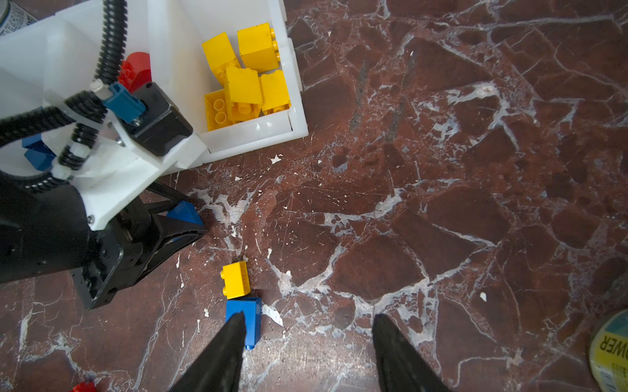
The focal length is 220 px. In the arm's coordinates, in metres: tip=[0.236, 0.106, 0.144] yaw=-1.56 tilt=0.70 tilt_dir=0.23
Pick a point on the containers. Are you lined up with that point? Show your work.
Containers: at (251, 136)
Spot straight below the gripper: (327, 278)
Error right in the picture: about -0.072 m
Error up in the picture: about 0.135 m
Picture right, in the arm's axes = (cos(yaw), sin(yaw)) = (cos(-1.56), sin(-1.56)) = (0.011, -1.000)
Picture up, in the arm's axes = (-sin(yaw), cos(yaw)) = (1.000, 0.011)
Move = error right * picture right + error up * picture up = -0.072 * (0.011, -1.000) + 0.135 * (1.000, 0.011) = (0.134, 0.073) m
New position = tip + move = (0.236, 0.106) + (0.134, 0.073) = (0.370, 0.179) m
Distance to move = sqrt(0.134^2 + 0.073^2) = 0.153 m
Lined up (within 0.02 m)? 0.153 >= 0.02, so no
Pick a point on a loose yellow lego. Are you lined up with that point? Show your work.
Loose yellow lego: at (235, 280)
Spot straight below the gripper: (327, 278)
Error right in the picture: about -0.092 m
Error up in the picture: about -0.001 m
Picture right, in the arm's axes = (cos(yaw), sin(yaw)) = (cos(-1.56), sin(-1.56)) = (0.011, -1.000)
Picture up, in the arm's axes = (-sin(yaw), cos(yaw)) = (1.000, 0.011)
Move = error right * picture right + error up * picture up = -0.092 * (0.011, -1.000) + (-0.001) * (1.000, 0.011) = (-0.002, 0.092) m
New position = tip + move = (0.236, 0.106) + (-0.002, 0.092) = (0.234, 0.198) m
Distance to move = sqrt((-0.002)^2 + 0.092^2) = 0.092 m
Lined up (within 0.02 m)? 0.092 >= 0.02, so no
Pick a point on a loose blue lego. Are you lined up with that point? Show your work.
Loose blue lego: at (251, 312)
Spot straight below the gripper: (327, 278)
Error right in the picture: about -0.074 m
Error up in the picture: about -0.029 m
Picture right, in the arm's axes = (cos(yaw), sin(yaw)) = (cos(-1.56), sin(-1.56)) = (0.011, -1.000)
Picture up, in the arm's axes = (-sin(yaw), cos(yaw)) = (1.000, 0.011)
Move = error right * picture right + error up * picture up = -0.074 * (0.011, -1.000) + (-0.029) * (1.000, 0.011) = (-0.030, 0.074) m
New position = tip + move = (0.236, 0.106) + (-0.030, 0.074) = (0.206, 0.180) m
Distance to move = sqrt((-0.030)^2 + 0.074^2) = 0.080 m
Lined up (within 0.02 m)? 0.080 >= 0.02, so no
